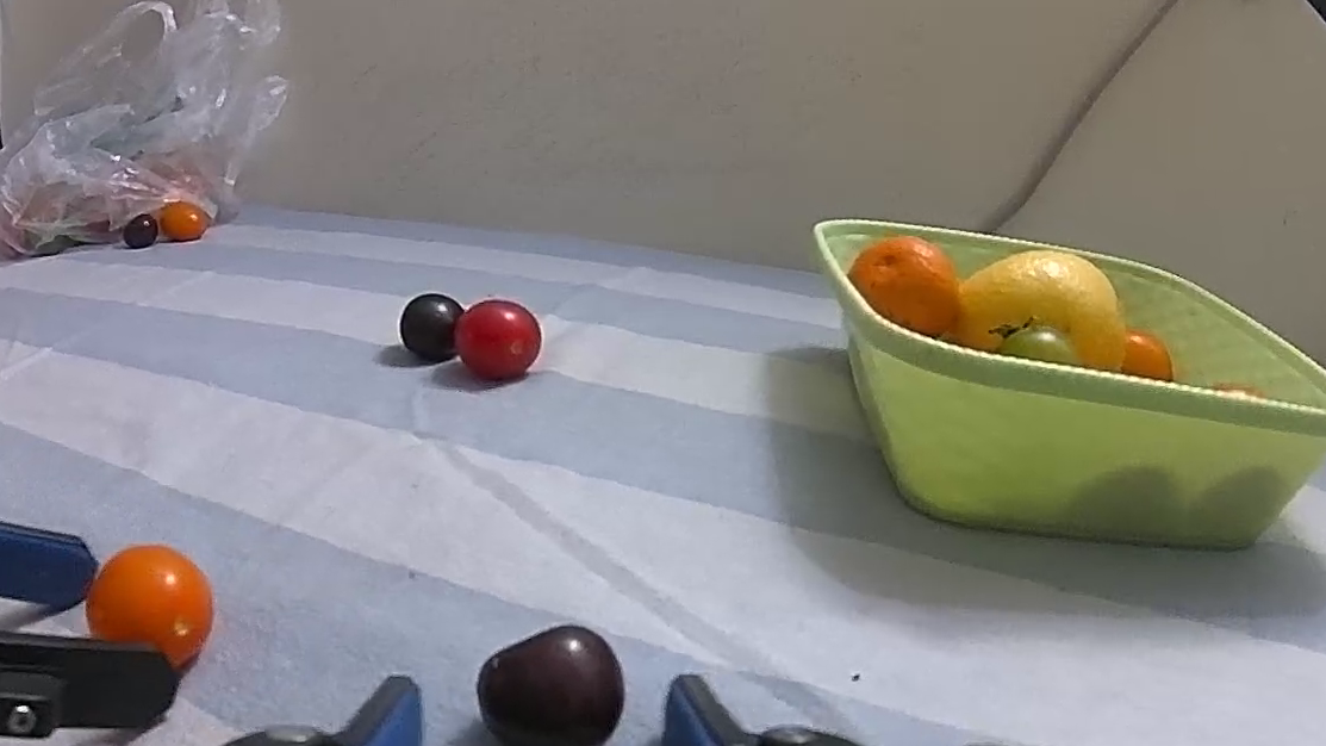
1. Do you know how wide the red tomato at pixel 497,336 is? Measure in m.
0.030
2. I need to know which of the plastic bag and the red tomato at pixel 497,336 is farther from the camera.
plastic bag
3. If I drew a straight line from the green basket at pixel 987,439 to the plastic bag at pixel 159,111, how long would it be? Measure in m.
0.572
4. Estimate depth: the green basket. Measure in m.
0.200
